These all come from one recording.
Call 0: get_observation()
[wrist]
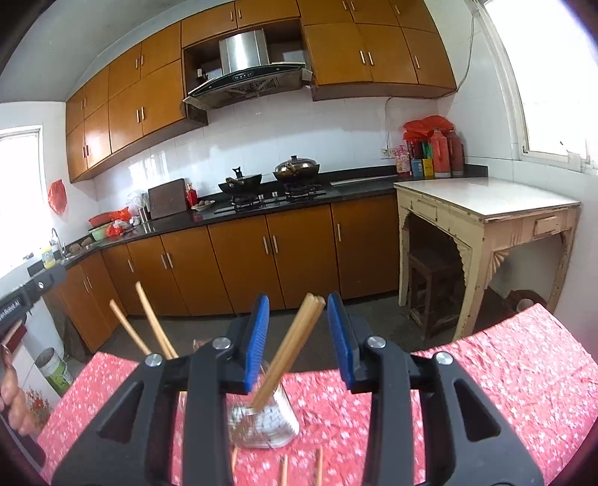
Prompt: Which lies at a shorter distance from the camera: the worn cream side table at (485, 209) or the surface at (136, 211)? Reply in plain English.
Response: The worn cream side table at (485, 209) is in front.

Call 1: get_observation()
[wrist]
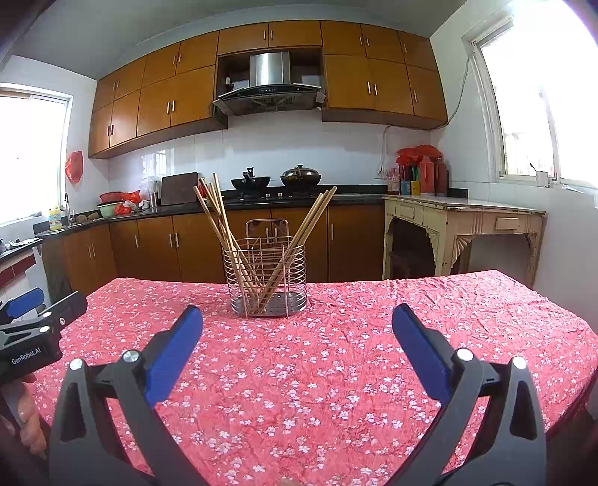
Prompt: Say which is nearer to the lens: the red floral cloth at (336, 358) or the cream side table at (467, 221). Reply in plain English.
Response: The red floral cloth, by the look of it.

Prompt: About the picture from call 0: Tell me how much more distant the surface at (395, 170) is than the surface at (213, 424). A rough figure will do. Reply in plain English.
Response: My estimate is 1.7 m.

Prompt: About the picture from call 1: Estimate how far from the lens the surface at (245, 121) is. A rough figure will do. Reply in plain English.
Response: Estimated at 1.9 m.

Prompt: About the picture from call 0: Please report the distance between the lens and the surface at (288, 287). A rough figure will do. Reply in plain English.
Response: It's 1.5 m away.

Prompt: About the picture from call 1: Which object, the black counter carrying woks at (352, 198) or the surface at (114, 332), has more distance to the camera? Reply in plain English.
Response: The black counter carrying woks at (352, 198) is farther.

